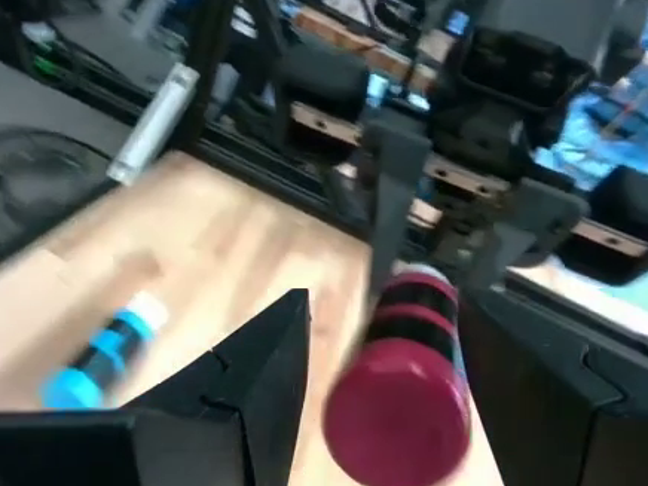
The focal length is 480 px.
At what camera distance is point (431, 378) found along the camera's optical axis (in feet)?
0.30

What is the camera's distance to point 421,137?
0.629 ft

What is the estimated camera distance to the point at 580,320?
63.8cm

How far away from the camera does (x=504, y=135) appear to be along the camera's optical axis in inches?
7.61

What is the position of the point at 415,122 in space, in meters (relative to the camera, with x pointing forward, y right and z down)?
(0.201, 0.039, -0.051)

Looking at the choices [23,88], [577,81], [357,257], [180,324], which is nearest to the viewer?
[577,81]

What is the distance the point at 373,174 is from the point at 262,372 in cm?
15.4

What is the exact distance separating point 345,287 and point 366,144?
1.128ft

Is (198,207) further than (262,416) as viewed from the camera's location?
Yes

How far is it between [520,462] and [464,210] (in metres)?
0.16

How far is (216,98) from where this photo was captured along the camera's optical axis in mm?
598

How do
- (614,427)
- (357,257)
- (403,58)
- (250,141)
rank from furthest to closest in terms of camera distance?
(403,58), (250,141), (357,257), (614,427)

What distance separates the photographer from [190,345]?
0.40 m

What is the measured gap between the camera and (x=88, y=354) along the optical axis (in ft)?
1.06

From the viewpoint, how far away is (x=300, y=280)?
513 mm

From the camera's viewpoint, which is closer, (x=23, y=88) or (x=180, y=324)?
(x=180, y=324)

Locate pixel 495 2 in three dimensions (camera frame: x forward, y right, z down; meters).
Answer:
(0.157, 0.058, -0.081)

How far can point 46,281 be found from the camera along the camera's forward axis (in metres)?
0.40

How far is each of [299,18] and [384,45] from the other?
0.28 meters

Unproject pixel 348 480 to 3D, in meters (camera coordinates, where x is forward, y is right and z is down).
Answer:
(0.360, 0.018, 0.175)

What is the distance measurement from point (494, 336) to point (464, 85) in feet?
0.46

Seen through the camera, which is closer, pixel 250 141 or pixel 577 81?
pixel 577 81

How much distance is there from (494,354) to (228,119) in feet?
2.17
